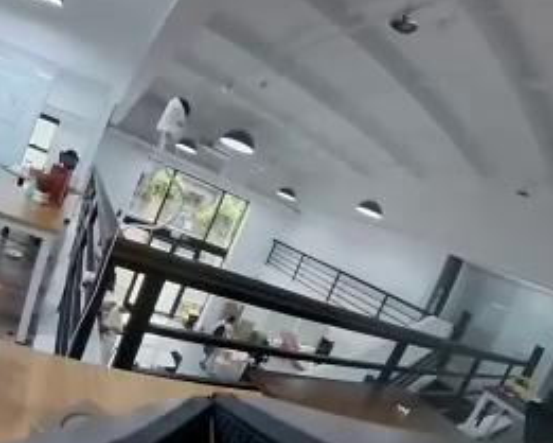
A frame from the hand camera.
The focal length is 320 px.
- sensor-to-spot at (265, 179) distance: 23.6ft
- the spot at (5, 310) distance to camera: 5.5ft
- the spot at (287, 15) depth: 11.2ft
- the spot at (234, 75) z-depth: 16.4ft
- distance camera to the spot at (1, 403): 1.2ft
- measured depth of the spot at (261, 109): 18.8ft
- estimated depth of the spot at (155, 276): 2.8ft
